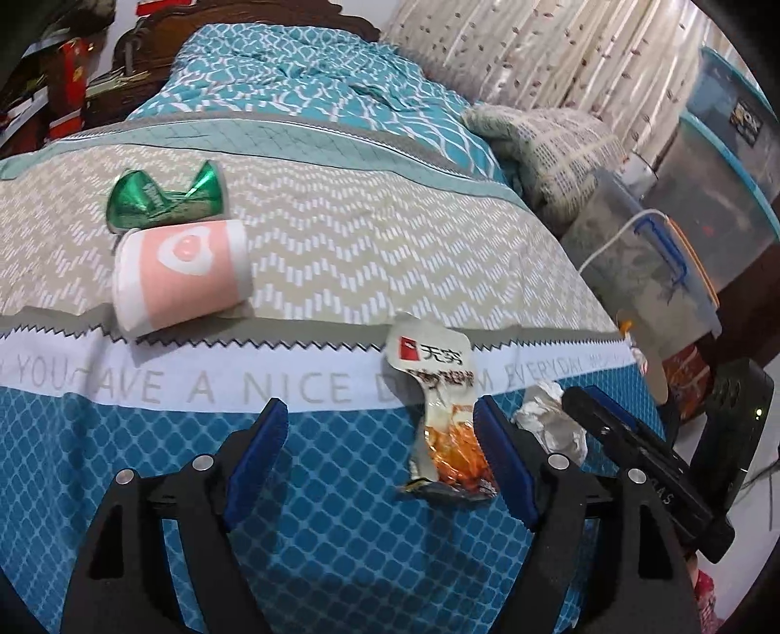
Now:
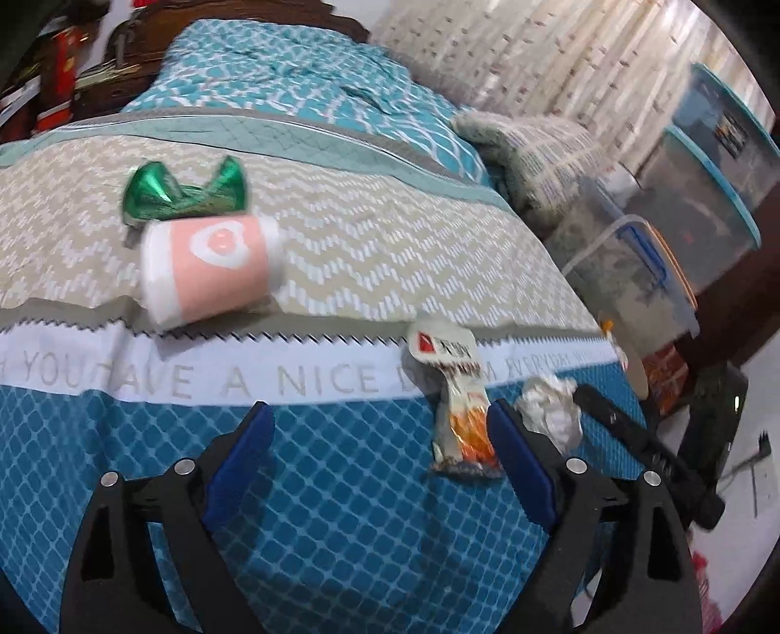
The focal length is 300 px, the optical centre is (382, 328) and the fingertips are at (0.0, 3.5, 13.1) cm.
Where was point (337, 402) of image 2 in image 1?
[303, 412]
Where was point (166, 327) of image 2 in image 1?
[138, 334]
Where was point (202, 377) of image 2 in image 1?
[171, 383]
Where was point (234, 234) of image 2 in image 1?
[200, 240]
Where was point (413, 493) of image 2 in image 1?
[382, 513]
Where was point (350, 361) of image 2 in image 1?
[322, 368]
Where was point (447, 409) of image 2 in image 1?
[425, 424]
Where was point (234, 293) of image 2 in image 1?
[199, 299]
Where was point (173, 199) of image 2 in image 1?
[150, 206]
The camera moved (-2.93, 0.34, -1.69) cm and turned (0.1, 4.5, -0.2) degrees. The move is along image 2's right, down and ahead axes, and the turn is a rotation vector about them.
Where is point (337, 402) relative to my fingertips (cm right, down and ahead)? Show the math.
Same point in image 1: (303, 412)
Lens distortion: small
Corrected for the turn = (303, 412) rotated by (-0.1, -4.5, 0.2) degrees = (277, 414)
Shift in x = 277 - 337 = -60 px
Pixels from centre = 277 - 382 = -105 px
Depth = (focal length · move right - pixels from centre · move ahead) / shift = (300 · (-2.93) - (-105) · (-1.69)) / (-60) = (-879 - 177.45) / (-60) = -1056.45 / (-60) = 17.6 cm
Right of the camera = (x - centre x) · depth / focal length = (337 - 382) · 17.6 / 300 = -2.6 cm
Down from the camera = (y - centre y) · depth / focal length = (402 - 328) · 17.6 / 300 = 4.3 cm
Offset = (right, down, depth) - fingertips = (-2.6, 4.3, 17.6) - (0.0, 3.5, 13.1) = (-2.6, 0.8, 4.5) cm
Would the fingertips close on that exact spot? no
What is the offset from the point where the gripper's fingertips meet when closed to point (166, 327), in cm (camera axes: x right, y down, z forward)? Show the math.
Same point in image 1: (138, 334)
Lens distortion: too large to triangulate
Depth ≈ 12.9 cm
Right of the camera ≈ -11.5 cm
Down from the camera ≈ 0.0 cm
Offset = (right, down, depth) - fingertips = (-11.5, 0.0, 12.9) - (0.0, 3.5, 13.1) = (-11.5, -3.5, -0.2) cm
Would the fingertips close on that exact spot? no
